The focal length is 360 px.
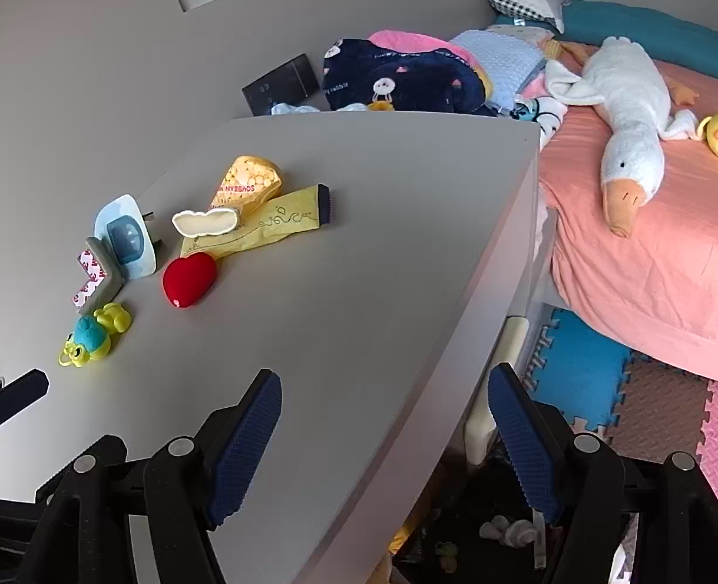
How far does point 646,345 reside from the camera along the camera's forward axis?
2.270 ft

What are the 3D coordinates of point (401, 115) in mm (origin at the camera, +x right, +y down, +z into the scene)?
(45, -192, 359)

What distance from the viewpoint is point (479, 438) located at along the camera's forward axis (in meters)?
0.468

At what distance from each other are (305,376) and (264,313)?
0.059 m

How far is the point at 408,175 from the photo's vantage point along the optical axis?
28.3 cm

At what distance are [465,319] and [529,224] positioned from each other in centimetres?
18.7

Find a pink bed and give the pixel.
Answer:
[709,238]

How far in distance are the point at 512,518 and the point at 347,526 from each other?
0.694m

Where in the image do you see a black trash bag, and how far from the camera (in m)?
(502, 539), 0.597 m

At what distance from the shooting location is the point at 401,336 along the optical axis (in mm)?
193

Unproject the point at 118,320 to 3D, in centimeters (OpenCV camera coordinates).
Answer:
(-20.7, 2.6, 26.0)

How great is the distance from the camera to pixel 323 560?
138mm

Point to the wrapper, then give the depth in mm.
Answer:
(278,224), 254 mm

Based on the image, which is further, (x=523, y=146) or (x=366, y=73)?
(x=366, y=73)

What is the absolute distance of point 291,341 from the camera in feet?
0.694

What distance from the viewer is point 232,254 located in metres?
0.282

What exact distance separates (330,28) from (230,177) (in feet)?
1.911

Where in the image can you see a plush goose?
(632, 132)

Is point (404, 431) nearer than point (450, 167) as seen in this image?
Yes

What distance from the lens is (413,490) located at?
0.237 metres

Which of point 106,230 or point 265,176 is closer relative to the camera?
point 265,176
